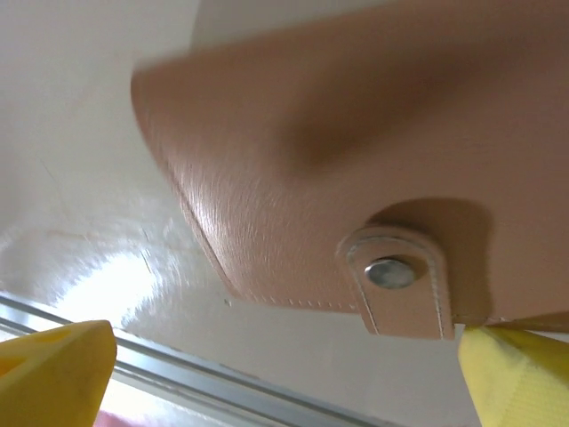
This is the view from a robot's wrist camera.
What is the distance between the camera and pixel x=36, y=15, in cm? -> 9.2 cm
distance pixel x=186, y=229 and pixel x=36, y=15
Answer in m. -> 0.073 m
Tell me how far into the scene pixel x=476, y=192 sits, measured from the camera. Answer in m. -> 0.065 m
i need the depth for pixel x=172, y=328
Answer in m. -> 0.168 m
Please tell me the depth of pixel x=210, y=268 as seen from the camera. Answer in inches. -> 5.1 in
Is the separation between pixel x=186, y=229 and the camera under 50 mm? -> nope
